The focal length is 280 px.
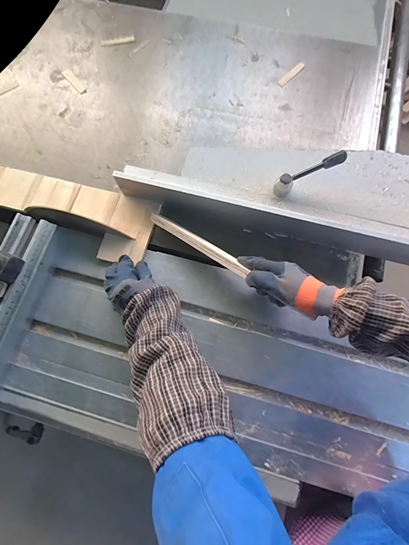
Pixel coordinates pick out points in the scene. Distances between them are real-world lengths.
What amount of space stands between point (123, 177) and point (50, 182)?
0.190m

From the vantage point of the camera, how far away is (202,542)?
200mm

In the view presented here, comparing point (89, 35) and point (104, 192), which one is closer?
point (104, 192)

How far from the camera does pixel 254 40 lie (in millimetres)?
716

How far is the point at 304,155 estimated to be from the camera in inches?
22.31

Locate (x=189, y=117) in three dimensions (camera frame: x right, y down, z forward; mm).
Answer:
(-36, -361, 660)

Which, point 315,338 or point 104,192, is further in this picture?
point 104,192

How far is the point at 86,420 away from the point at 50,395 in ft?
0.255

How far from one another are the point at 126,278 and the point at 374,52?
79.7 cm

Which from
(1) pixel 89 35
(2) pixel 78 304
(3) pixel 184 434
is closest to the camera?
(3) pixel 184 434

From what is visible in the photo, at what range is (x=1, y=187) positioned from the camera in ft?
2.011

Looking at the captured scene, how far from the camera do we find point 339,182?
54.6 cm

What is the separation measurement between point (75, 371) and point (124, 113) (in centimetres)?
57.8

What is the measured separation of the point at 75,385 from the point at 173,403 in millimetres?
275

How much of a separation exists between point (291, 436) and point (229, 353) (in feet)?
0.537

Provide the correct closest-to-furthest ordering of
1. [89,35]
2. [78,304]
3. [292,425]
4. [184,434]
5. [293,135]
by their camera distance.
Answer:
[184,434], [292,425], [78,304], [293,135], [89,35]

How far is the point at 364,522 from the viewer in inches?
8.78

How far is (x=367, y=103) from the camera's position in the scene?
2.118 feet

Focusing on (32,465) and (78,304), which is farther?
(32,465)

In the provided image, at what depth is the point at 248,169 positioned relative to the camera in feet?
1.842

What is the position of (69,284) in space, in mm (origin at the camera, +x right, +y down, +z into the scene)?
(-268, 24, 562)

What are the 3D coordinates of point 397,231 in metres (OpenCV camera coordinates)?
(0.346, -0.074, 0.510)

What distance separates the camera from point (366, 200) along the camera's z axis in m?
0.535
